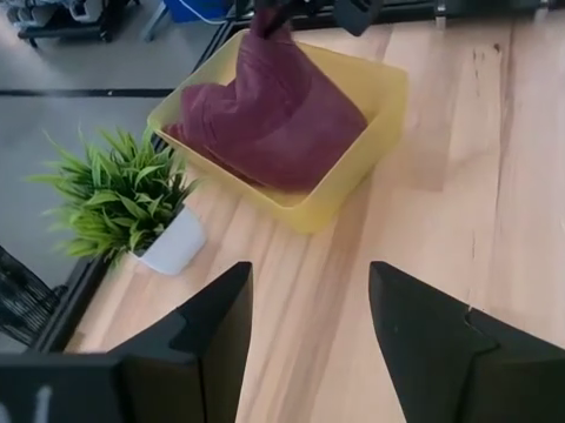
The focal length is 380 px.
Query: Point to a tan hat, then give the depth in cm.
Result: I can't answer that: there isn't a tan hat in the photo.
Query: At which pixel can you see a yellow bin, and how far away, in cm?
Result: (352, 176), 38.0 centimetres
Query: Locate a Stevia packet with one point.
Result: There isn't a Stevia packet in this view.
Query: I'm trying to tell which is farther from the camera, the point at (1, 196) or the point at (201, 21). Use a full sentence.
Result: From the camera's viewpoint, the farther of the point at (1, 196) and the point at (201, 21) is the point at (201, 21).
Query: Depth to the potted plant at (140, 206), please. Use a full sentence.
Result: The potted plant at (140, 206) appears at a camera distance of 31.9 centimetres.
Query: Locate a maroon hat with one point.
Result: (270, 112)
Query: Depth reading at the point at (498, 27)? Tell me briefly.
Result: The depth of the point at (498, 27) is 46.2 centimetres.
